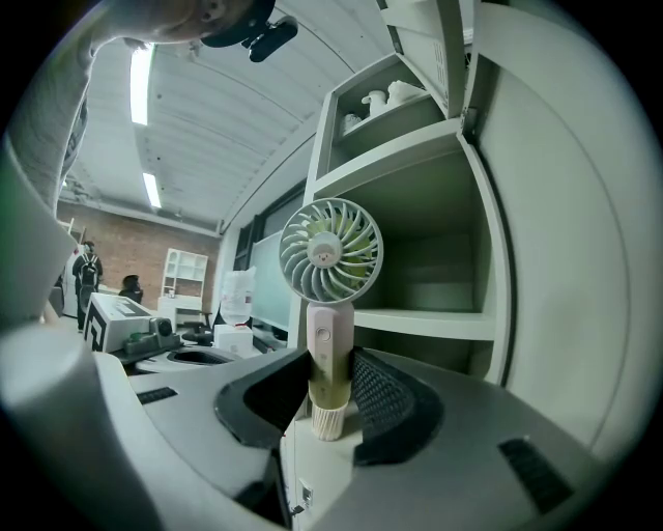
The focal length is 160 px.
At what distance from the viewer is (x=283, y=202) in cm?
227.5

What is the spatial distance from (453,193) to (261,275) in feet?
7.929

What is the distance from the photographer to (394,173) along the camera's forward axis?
21.7 cm

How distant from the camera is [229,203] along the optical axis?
2751 mm

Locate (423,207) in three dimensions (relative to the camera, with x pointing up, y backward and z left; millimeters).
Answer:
(138, -321, -211)

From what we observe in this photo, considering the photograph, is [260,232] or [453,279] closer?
[453,279]

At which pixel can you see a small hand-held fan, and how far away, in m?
(332, 251), 0.088 m

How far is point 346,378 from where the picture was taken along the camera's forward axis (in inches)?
3.73

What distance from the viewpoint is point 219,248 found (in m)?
3.402

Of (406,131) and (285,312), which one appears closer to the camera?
(406,131)

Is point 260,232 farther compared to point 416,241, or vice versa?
point 260,232

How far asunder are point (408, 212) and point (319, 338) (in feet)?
1.204

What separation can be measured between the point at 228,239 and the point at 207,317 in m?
1.824

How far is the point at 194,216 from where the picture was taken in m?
2.974

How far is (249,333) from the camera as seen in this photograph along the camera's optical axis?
1.107 meters

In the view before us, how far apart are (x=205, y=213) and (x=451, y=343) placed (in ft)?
14.592

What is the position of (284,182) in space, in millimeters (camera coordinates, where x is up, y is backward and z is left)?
(1179, -1952, 659)

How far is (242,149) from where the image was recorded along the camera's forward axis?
1583 mm
